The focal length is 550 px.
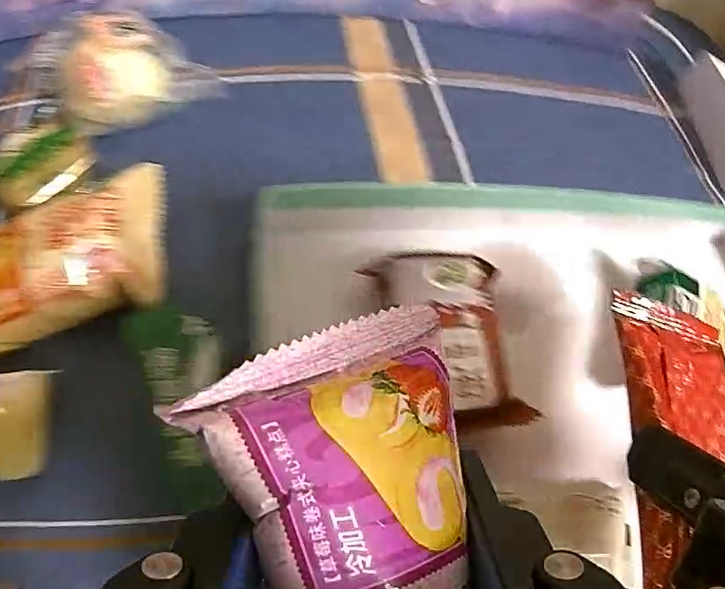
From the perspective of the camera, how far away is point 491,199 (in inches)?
9.53

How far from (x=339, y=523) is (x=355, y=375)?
0.092 feet

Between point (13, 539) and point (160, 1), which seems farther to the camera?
point (160, 1)

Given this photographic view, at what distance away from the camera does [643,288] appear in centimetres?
24.6

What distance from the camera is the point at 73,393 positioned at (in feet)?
0.628

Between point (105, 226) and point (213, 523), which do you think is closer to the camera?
point (213, 523)

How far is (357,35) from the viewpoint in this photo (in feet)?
1.055

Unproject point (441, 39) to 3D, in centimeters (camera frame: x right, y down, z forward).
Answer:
(5.3, -17.3, 33.6)

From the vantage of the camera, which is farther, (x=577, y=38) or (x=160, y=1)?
(x=577, y=38)

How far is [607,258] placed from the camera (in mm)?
270

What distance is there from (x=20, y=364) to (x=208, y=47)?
0.695ft

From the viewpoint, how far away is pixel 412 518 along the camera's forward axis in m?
0.085

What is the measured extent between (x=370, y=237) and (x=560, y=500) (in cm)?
13.8

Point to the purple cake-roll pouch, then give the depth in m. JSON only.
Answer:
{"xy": [359, 496], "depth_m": 0.085}

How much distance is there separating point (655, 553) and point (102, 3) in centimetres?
39.5

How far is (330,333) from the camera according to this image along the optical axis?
10.7 centimetres

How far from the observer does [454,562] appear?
0.086m

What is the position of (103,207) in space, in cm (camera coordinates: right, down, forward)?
(-9.7, -3.4, 18.7)
